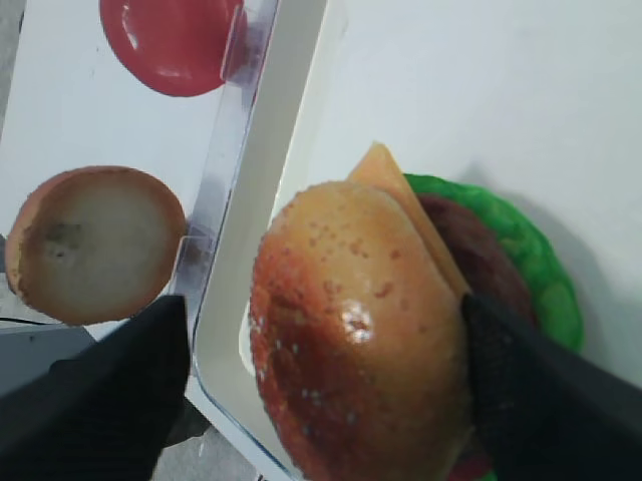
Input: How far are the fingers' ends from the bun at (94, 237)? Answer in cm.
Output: 19.6 cm.
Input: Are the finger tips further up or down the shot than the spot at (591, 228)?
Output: Down.
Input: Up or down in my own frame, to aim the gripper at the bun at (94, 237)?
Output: Down.
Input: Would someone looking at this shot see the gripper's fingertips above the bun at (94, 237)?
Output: No.
